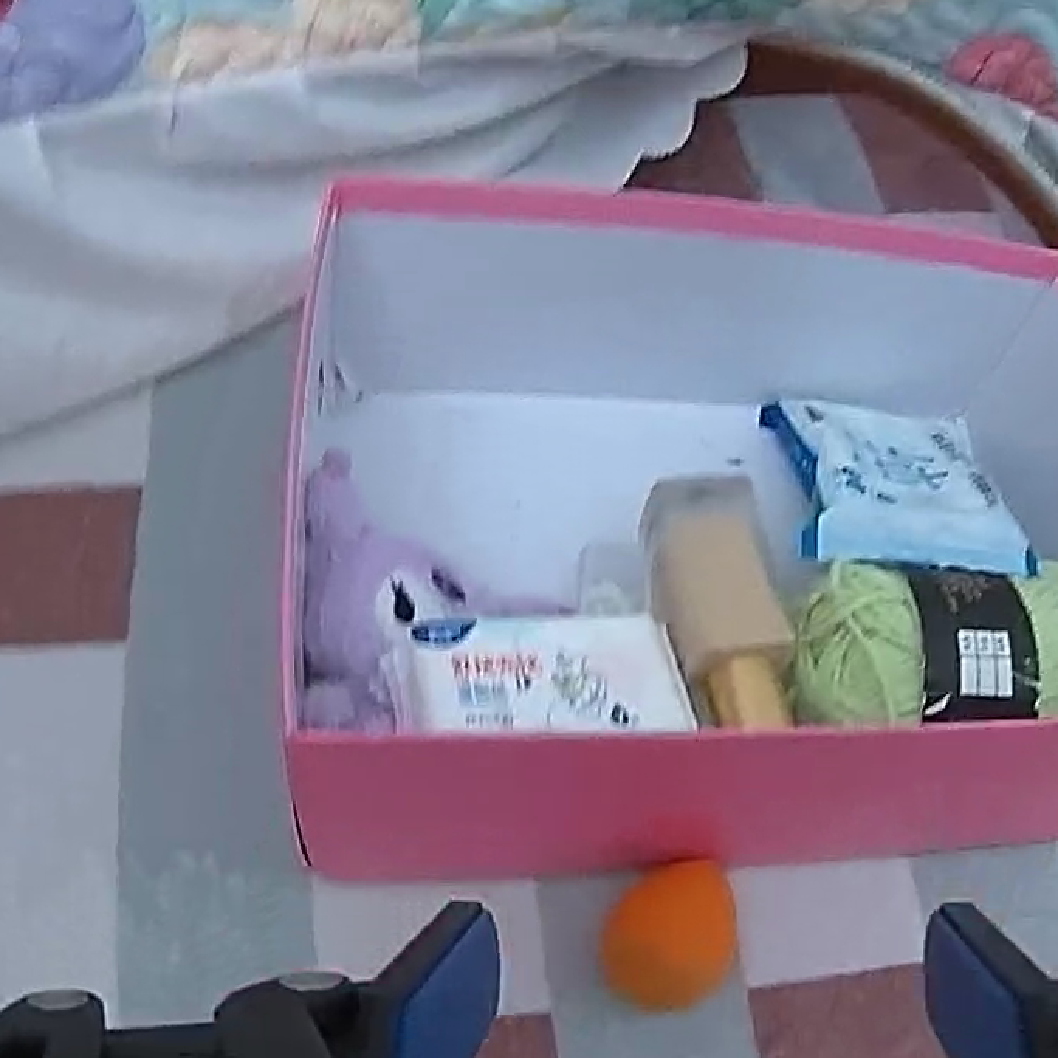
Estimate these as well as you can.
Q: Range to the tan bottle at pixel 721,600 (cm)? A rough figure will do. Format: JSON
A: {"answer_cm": 36}
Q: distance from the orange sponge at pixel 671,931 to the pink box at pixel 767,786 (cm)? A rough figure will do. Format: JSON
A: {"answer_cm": 6}
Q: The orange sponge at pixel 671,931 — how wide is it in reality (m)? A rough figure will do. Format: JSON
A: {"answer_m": 0.04}
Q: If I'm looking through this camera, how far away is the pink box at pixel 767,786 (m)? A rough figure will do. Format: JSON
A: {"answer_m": 0.32}
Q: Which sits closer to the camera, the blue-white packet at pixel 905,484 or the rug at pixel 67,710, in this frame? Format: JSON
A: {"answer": "rug"}
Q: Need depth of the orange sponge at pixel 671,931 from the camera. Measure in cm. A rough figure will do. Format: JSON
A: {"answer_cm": 34}
